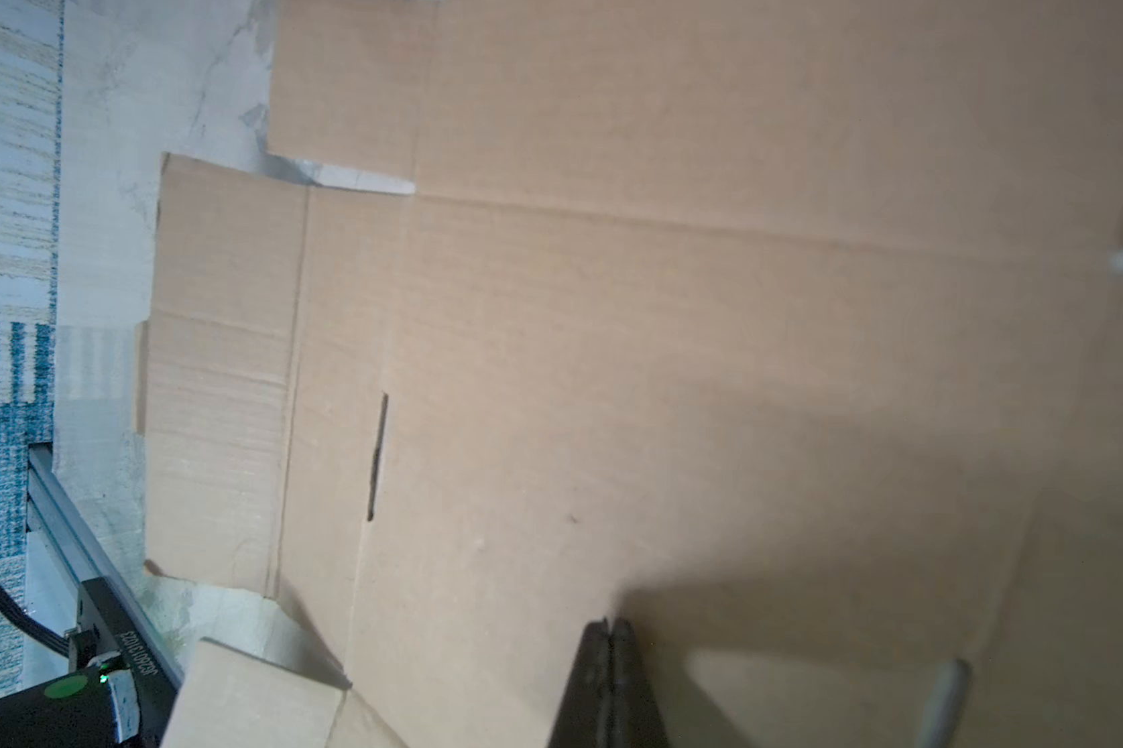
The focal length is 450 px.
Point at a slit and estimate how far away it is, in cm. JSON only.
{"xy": [374, 479], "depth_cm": 14.5}
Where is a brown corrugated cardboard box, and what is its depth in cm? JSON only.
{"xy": [736, 342], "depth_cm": 8.6}
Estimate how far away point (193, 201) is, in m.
0.156
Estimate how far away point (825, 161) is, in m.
0.077
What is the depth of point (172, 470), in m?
0.168
